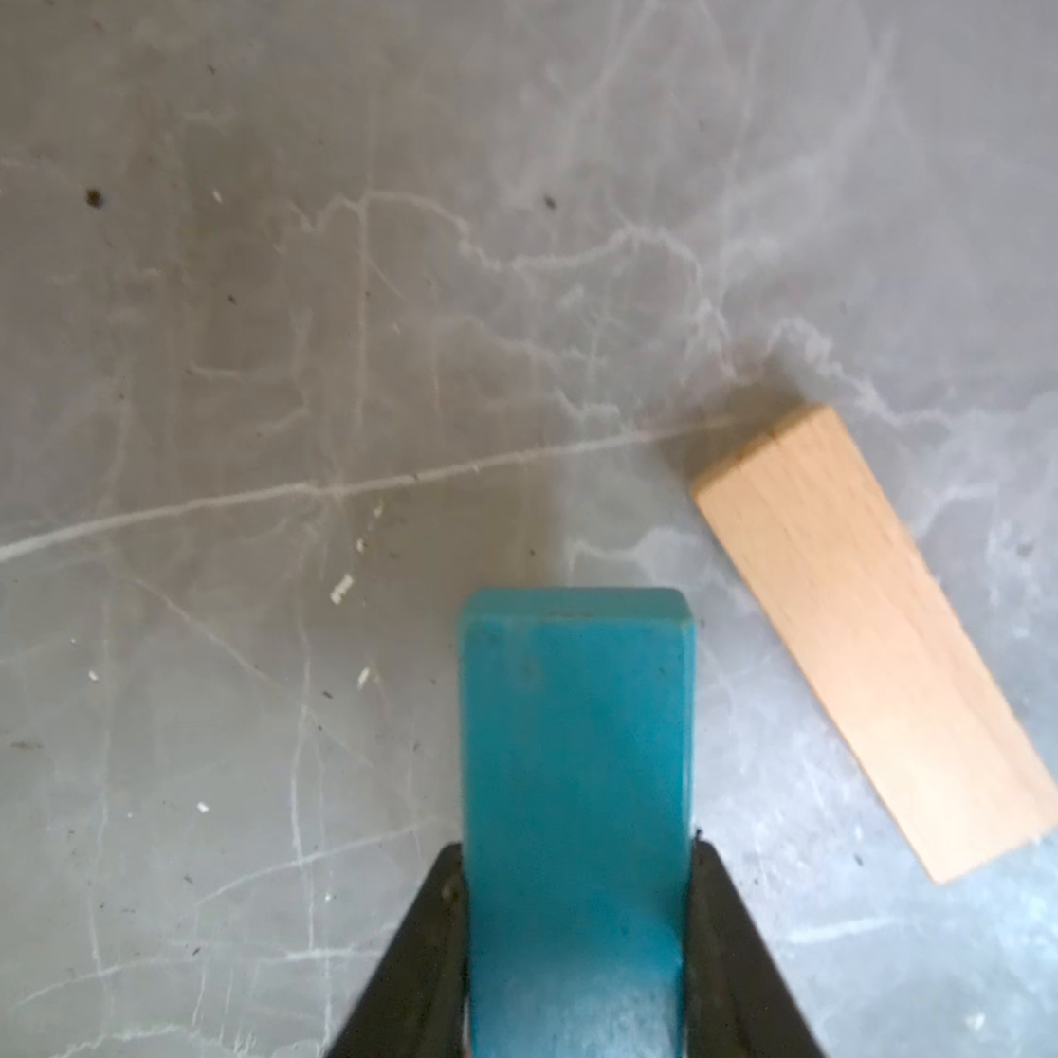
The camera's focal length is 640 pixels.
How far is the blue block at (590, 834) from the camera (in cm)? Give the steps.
True size ≈ 2.8 cm
Edges: (465, 834), (690, 834)
Size in pixels = 690 - 465 = 225 px
Depth = focal length * true size / size in pixels = 640 * 2.8 / 225 = 8.0 cm
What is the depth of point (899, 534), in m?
0.10
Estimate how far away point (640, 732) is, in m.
0.08
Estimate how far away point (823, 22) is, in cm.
10.3
